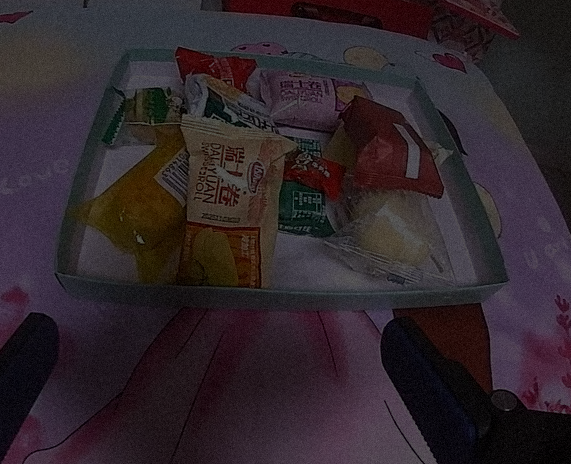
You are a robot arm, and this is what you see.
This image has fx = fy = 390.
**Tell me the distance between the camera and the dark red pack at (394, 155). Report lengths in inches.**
about 8.7 inches

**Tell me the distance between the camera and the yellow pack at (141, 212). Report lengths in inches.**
about 7.8 inches

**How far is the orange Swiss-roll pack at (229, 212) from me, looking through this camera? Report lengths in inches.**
about 7.8 inches

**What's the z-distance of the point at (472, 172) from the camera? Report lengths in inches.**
about 13.3 inches

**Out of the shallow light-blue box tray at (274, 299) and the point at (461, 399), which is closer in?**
the point at (461, 399)

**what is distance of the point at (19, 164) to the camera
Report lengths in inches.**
about 9.2 inches

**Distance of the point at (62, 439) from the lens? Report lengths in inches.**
about 6.1 inches

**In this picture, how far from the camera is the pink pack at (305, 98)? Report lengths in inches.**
about 11.5 inches

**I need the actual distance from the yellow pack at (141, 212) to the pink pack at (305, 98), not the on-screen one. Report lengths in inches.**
about 6.4 inches

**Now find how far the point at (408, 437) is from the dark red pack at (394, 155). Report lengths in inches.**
about 6.5 inches

